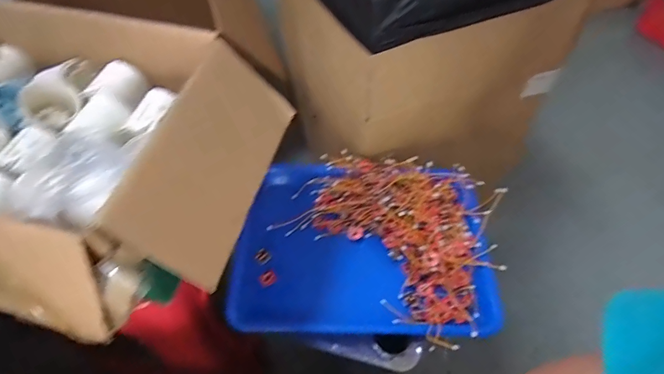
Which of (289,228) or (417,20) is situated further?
(289,228)

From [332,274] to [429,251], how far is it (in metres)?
0.134

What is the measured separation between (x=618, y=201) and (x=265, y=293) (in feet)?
3.694

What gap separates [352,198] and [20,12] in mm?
454

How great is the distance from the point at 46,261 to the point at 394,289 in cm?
38.5

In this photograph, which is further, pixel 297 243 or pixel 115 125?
pixel 297 243

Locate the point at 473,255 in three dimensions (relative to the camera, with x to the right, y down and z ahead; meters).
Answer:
(0.194, 0.093, 0.549)

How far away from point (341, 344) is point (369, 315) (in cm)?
5.1

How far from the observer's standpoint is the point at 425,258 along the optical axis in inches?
20.85

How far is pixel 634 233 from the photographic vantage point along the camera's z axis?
3.824ft

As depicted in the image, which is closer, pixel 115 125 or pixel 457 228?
pixel 115 125

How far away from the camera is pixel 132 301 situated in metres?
0.304

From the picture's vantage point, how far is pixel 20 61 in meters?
0.480

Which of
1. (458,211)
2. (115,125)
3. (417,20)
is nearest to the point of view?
(115,125)

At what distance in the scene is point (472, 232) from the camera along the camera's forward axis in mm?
571

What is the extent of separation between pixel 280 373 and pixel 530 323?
0.553 metres

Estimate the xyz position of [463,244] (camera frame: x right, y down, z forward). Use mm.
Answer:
(182, 80, 555)

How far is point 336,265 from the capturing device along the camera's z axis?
55.9 centimetres

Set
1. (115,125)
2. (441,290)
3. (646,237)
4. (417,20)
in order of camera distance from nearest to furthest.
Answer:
(115,125)
(417,20)
(441,290)
(646,237)

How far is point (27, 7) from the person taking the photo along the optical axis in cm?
44.6

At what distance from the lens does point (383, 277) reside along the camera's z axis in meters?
0.543

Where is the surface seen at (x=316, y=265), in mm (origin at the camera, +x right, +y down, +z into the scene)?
(-21, 109, 556)

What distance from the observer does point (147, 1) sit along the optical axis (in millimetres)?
1110
